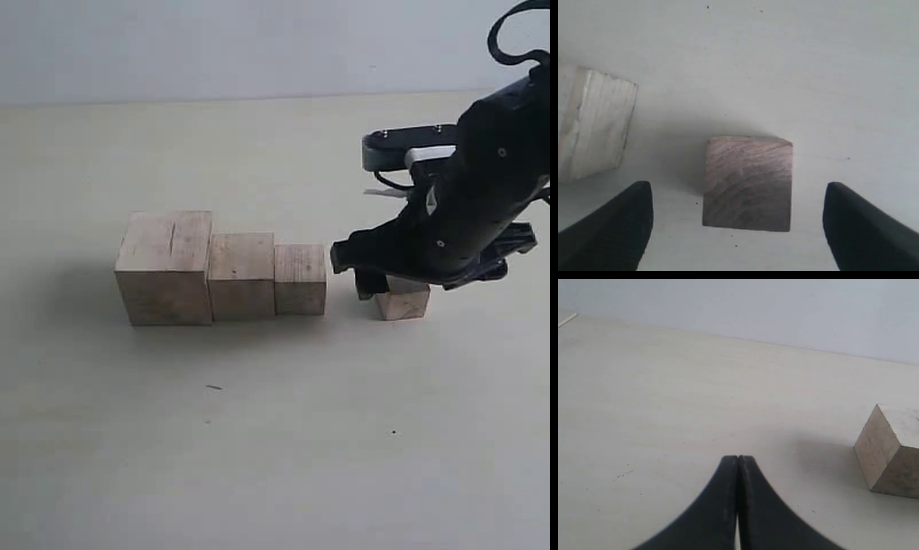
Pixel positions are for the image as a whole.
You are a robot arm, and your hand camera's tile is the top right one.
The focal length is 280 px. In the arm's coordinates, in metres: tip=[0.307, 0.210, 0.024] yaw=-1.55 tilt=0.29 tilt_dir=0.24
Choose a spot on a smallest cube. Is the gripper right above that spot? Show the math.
Smallest cube: at (748, 183)
Spot straight below the gripper: (741, 203)
Gap right in the image ≈ 0.003 m
Gap up in the image ≈ 0.010 m
Image right, in the arm's axes = (cos(yaw), sin(yaw)) = (cos(-1.55), sin(-1.55)) = (0.021, -1.000)
Image up, in the arm's axes = (-sin(yaw), cos(yaw)) = (1.000, 0.021)
Move = gap right × image right + gap up × image up = 0.003 × (0.021, -1.000) + 0.010 × (1.000, 0.021) = (0.010, -0.003) m
Target = tip + move = (0.307, 0.210) + (0.010, -0.003) = (0.317, 0.207) m
Distance to move = √(0.010² + (-0.003)²) = 0.010 m
Lined up (within 0.02 m)? 0.010 < 0.02, so yes
